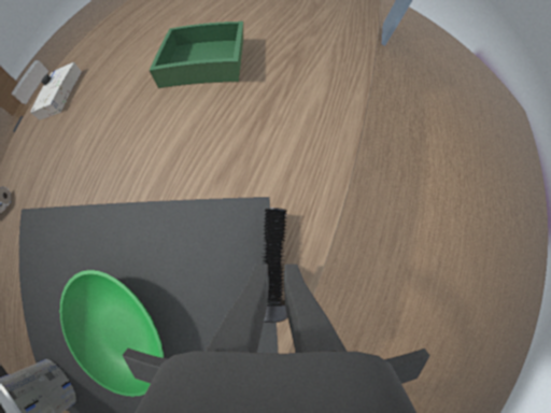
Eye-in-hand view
Give the end-effector-frame move to pixel (x=45, y=132), all three parts. Answer in millimetres. Answer: Left by 365 mm / up by 162 mm / forward by 58 mm
Give the end-effector-frame move to the bowl at (x=107, y=329), all three parts. Answer in millimetres. Answer: Left by 175 mm / down by 74 mm / back by 16 mm
Give the end-effector-frame move to the box at (x=60, y=93), all three parts. Answer in millimetres. Answer: Left by 337 mm / up by 223 mm / forward by 63 mm
Give the end-effector-frame move to the tray at (x=199, y=48), all three parts. Answer in millimetres. Answer: Left by 106 mm / up by 255 mm / forward by 117 mm
Give the end-effector-frame move to the bolt at (x=273, y=262), all three parts. Answer in millimetres. Answer: Left by 2 mm / up by 6 mm / forward by 14 mm
Give the end-effector-frame move to pixel (x=88, y=128), all three parts. Answer in millimetres. Answer: Left by 246 mm / up by 147 mm / forward by 65 mm
How far do the arm's fingertips sit from pixel (x=113, y=251) (millimetres)? Answer: 166 mm
